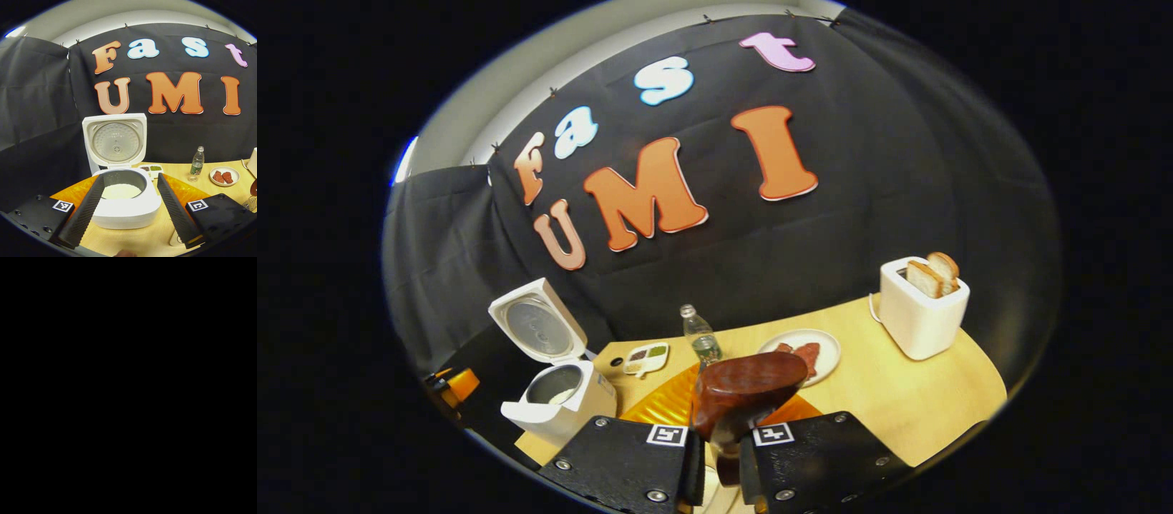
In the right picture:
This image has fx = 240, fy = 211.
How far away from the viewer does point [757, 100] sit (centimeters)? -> Roughly 47.9 cm.
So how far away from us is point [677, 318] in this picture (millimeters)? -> Roughly 776 mm.
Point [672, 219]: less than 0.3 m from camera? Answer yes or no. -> No.
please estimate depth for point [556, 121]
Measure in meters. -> Roughly 0.563 m.
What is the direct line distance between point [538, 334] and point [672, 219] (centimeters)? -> Roughly 52.6 cm.
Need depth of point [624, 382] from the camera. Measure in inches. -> Roughly 22.5 in.
